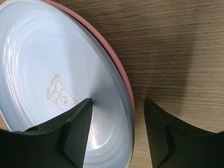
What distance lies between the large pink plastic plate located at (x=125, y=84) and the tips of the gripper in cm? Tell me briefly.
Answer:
Estimated at 3.4cm.
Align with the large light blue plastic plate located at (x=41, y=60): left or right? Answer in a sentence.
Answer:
The answer is left.
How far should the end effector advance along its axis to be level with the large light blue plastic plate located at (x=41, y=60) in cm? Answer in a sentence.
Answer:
It's 4.7cm.
